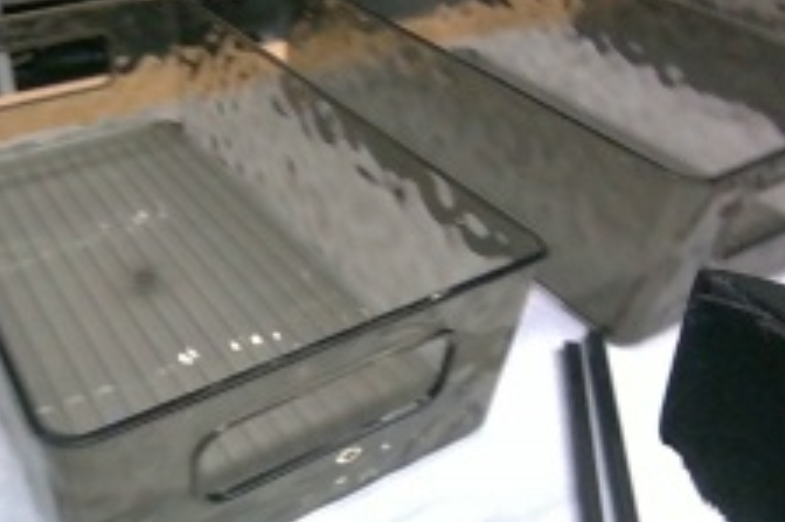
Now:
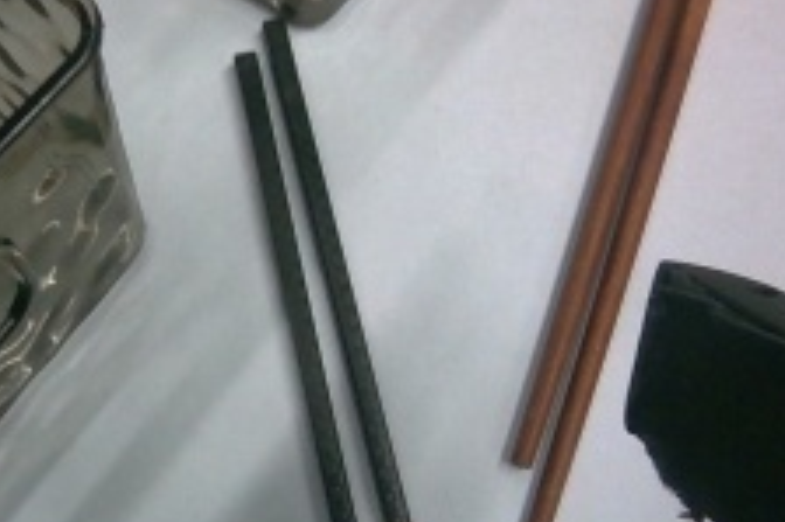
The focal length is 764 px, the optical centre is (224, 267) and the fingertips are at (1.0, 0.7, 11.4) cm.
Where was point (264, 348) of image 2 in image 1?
[558, 510]
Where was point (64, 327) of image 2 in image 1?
[425, 444]
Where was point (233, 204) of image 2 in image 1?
[549, 423]
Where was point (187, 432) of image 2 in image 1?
out of view
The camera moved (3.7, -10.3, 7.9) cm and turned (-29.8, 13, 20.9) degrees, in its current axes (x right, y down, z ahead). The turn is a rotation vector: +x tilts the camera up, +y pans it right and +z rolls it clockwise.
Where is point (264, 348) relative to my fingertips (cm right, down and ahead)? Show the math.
Match in image 1: (558, 510)
Lens distortion: small
Corrected for the turn = (558, 510) rotated by (29.8, -13, -20.9) degrees = (358, 10)
Shift in y = 10 - 348 = -338 px
Pixels from centre = 10 - 267 = -257 px
Depth = (focal length * move down - pixels from centre * move ahead) / shift = (764 * (-10.3) - (-257) * 7.9) / (-338) = (-7869.2 - (-2030.3)) / (-338) = -5838.9 / (-338) = 17.3 cm
Right of the camera = (x - centre x) * depth / focal length = (264 - 224) * 17.3 / 764 = 0.9 cm
Down from the camera = (y - centre y) * depth / focal length = (348 - 267) * 17.3 / 764 = 1.8 cm
From the fingertips = (right, down, depth) - fingertips = (0.9, 1.8, 17.3) - (1.0, 0.7, 11.4) = (-0.1, 1.1, 5.9) cm
Between the fingers? no
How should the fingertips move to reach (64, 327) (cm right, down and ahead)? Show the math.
Match in image 1: (425, 444)
Lens distortion: small
Corrected for the turn = (425, 444) rotated by (29.8, -13, -20.9) degrees = (227, -8)
Shift in y = -8 - 327 = -335 px
Pixels from centre = -8 - 267 = -275 px
Depth = (focal length * move down - pixels from centre * move ahead) / shift = (764 * (-10.3) - (-275) * 7.9) / (-335) = (-7869.2 - (-2172.5)) / (-335) = -5696.7 / (-335) = 17.0 cm
Right of the camera = (x - centre x) * depth / focal length = (64 - 224) * 17.0 / 764 = -3.6 cm
Down from the camera = (y - centre y) * depth / focal length = (327 - 267) * 17.0 / 764 = 1.3 cm
From the fingertips = (right, down, depth) - fingertips = (-3.6, 1.3, 17.0) - (1.0, 0.7, 11.4) = (-4.6, 0.6, 5.6) cm
Between the fingers? no
